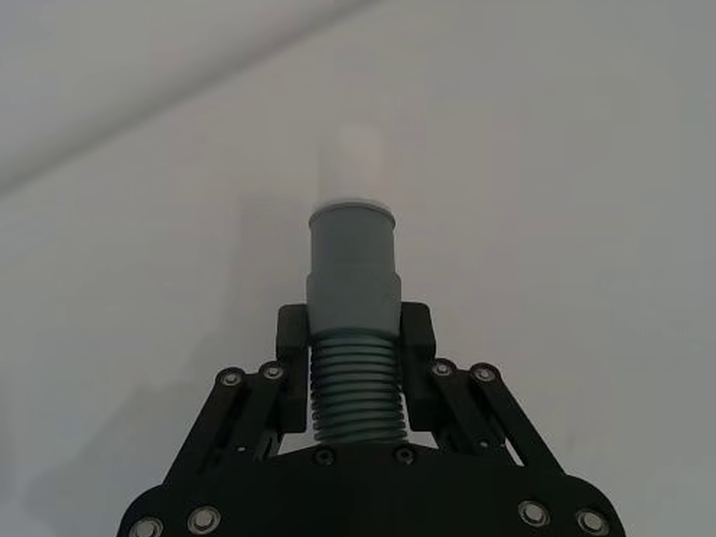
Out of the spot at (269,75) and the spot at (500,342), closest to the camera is the spot at (500,342).
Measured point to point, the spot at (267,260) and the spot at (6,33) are 4.6 in apart.
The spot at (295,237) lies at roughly 8.1 in from the camera.
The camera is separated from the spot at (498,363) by 7.2 in.
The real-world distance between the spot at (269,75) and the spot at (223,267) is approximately 3.5 in.
